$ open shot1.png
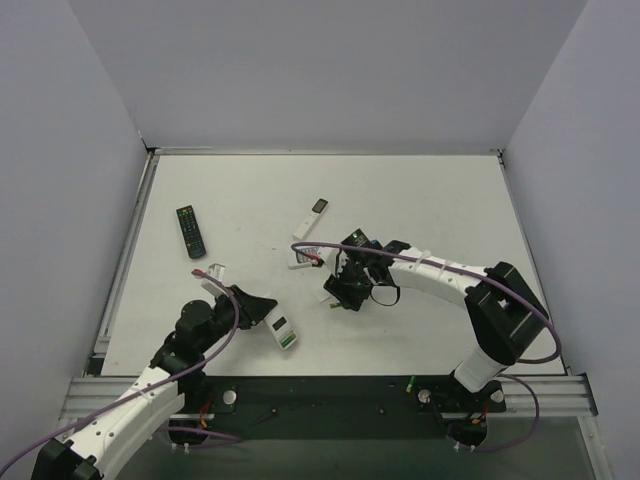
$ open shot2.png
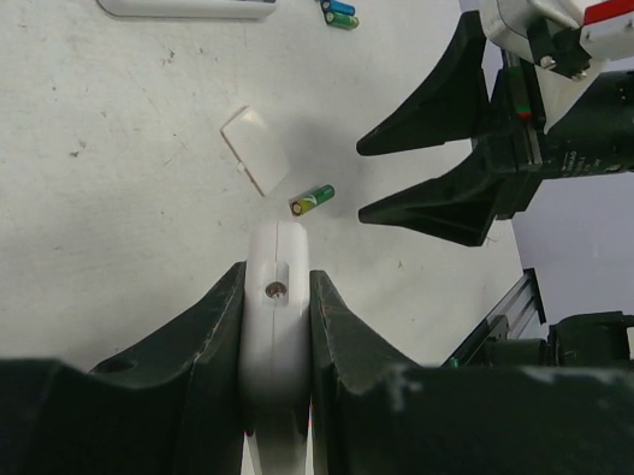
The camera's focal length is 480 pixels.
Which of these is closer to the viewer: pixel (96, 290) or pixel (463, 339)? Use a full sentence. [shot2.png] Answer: Looking at pixel (96, 290) and pixel (463, 339), what sits nearer the lens is pixel (96, 290).
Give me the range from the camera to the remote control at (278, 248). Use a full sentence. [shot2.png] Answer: The distance between the lens and the remote control at (278, 248) is 11.5 cm.
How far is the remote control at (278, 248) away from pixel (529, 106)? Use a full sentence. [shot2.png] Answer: The straight-line distance between the remote control at (278, 248) and pixel (529, 106) is 17.6 cm.
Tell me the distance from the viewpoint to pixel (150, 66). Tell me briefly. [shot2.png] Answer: The picture puts pixel (150, 66) at a depth of 23.2 cm.
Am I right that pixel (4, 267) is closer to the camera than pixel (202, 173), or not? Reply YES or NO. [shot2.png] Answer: YES.
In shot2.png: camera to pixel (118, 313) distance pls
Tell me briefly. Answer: Pixel (118, 313) lies at roughly 19.8 cm from the camera.
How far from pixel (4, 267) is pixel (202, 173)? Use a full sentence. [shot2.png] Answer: The segment joining pixel (202, 173) and pixel (4, 267) has a length of 10.9 cm.
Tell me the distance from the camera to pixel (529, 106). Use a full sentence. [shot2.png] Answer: The estimated depth of pixel (529, 106) from the camera is 23.2 cm.
